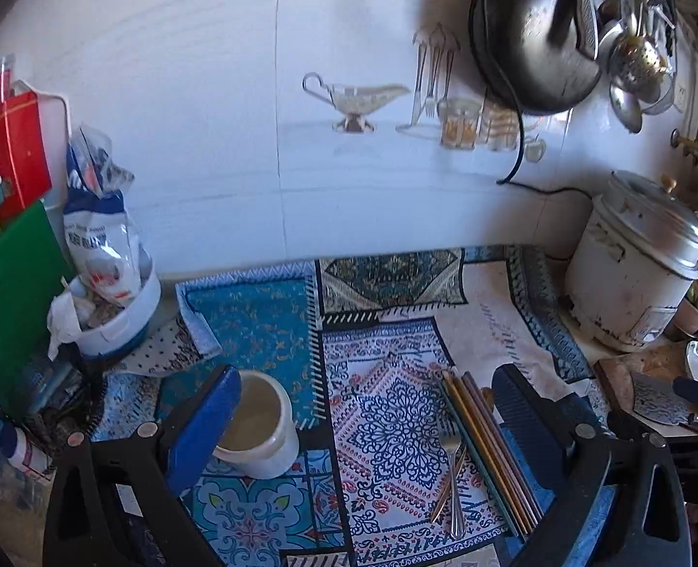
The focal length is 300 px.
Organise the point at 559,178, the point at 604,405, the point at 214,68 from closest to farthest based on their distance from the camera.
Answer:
1. the point at 214,68
2. the point at 604,405
3. the point at 559,178

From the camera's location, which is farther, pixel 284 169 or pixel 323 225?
pixel 323 225

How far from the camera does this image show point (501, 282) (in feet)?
1.594

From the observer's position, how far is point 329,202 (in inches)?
16.02

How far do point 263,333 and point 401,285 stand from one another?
232mm

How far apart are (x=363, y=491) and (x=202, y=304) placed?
36.6 cm

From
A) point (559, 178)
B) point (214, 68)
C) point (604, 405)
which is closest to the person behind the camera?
point (214, 68)

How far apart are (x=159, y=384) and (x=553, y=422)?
1.405 feet

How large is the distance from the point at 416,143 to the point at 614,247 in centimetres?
33.8

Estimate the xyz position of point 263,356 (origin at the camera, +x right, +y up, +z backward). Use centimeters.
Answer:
(-11.5, -9.7, -38.5)

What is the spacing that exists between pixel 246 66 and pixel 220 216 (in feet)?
0.697

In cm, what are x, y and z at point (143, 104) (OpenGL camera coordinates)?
(-27.6, 23.4, -27.2)

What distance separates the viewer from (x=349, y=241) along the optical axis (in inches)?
17.73

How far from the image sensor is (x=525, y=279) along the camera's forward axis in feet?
1.519

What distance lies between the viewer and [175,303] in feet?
1.433

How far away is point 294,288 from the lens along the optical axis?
0.474m

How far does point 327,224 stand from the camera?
428 mm

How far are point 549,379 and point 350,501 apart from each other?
311 mm

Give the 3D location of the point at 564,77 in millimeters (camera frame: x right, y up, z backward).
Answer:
(264, 260, -234)

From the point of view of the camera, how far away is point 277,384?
0.256 meters

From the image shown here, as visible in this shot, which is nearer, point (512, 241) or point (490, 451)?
point (490, 451)

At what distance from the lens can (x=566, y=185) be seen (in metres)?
0.408
